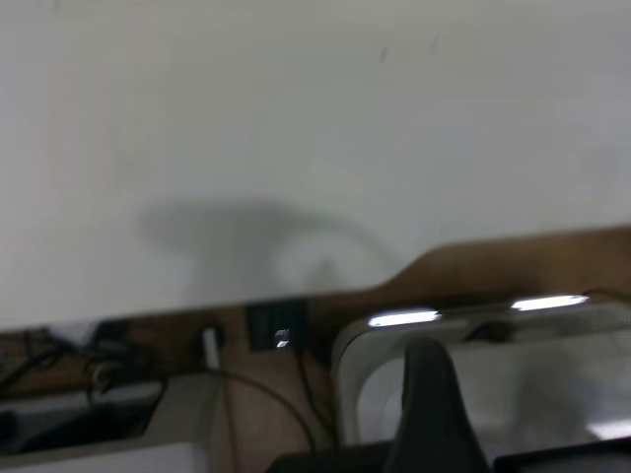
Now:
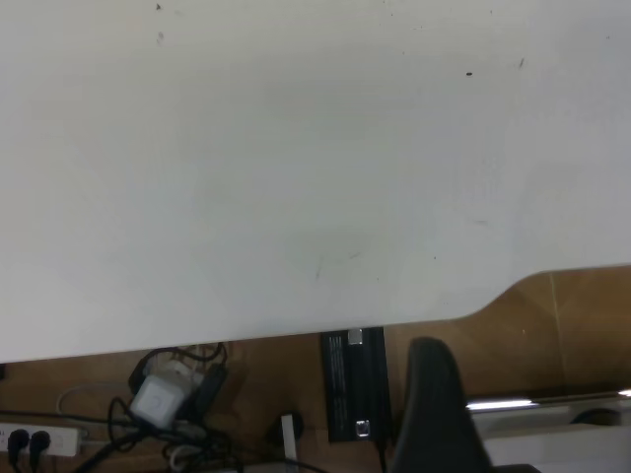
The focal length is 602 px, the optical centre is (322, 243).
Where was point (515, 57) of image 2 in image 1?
[433, 35]
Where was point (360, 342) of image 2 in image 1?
hidden
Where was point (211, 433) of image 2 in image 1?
[132, 346]
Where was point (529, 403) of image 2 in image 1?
[434, 316]
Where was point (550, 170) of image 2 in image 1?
[461, 152]
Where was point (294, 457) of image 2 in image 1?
[216, 367]
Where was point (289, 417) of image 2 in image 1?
[211, 330]
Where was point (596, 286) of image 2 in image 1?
hidden
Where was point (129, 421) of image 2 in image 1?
[47, 339]
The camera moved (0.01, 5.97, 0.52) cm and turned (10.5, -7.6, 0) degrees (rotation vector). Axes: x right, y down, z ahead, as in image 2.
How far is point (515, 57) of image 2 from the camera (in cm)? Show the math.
Same point in image 1: (433, 35)
Lens distortion: small
With the camera's turn undone = (433, 35) rotated by (-10.5, 7.6, 0) degrees = (511, 148)
Disparity in y = 148 - 57 = 91 px
Pixels from centre = 148 - 243 = -95 px
Depth = (focal length * move down - pixels from centre * move ahead) / disparity = (602 * 5.97 - (-95) * 0.52) / 91 = (3593.94 - (-49.4)) / 91 = 3643.34 / 91 = 40.0 cm
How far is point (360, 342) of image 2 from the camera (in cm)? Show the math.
Same point in image 1: hidden, so can't triangulate
Depth by eye: about 127.4 cm
